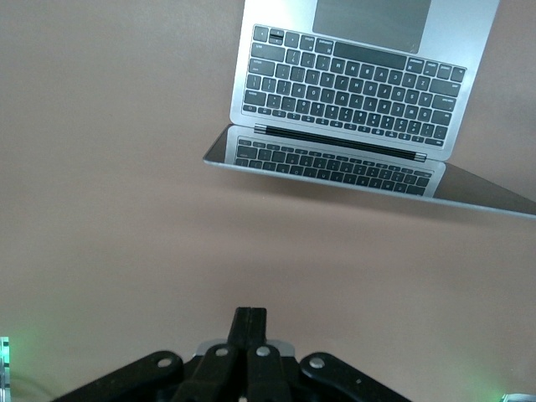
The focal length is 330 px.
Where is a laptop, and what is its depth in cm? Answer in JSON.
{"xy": [353, 88], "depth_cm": 40.8}
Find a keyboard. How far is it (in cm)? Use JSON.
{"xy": [307, 79], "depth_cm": 40.2}
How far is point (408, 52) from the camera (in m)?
0.400
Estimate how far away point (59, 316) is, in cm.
48.1
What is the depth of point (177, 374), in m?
0.108
